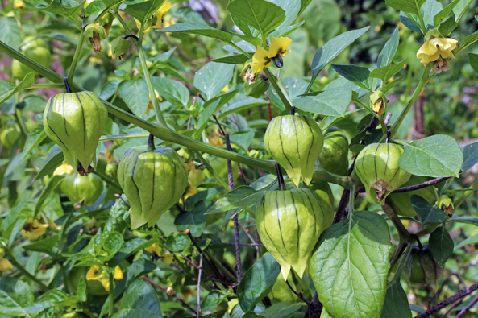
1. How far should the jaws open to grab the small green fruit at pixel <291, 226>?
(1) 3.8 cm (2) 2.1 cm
1
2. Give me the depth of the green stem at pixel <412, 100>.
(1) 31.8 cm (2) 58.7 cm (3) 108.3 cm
1
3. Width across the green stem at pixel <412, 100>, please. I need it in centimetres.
0.3 cm
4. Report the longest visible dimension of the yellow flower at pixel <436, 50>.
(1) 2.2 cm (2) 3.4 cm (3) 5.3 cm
1
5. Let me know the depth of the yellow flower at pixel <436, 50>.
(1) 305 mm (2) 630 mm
1
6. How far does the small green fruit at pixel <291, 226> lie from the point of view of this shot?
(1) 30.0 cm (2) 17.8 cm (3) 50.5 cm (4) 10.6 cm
1
